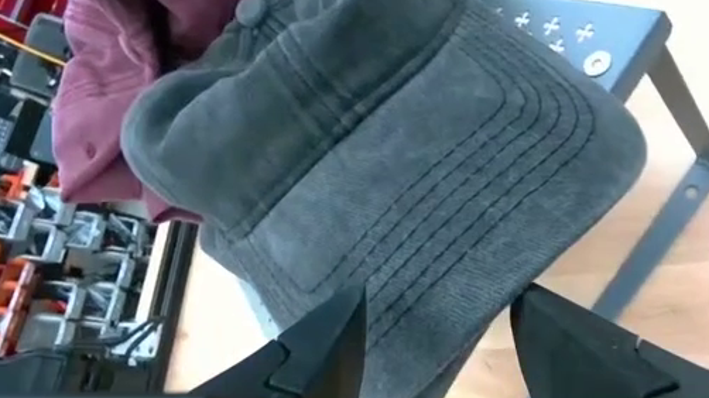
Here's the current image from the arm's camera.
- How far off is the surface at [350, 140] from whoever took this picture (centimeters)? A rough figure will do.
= 14
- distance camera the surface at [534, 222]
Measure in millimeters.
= 101
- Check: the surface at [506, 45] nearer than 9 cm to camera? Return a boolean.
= false
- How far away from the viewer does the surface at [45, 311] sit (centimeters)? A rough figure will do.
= 209
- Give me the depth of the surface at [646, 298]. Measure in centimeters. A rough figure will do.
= 25
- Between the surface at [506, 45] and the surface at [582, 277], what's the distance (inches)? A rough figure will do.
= 8
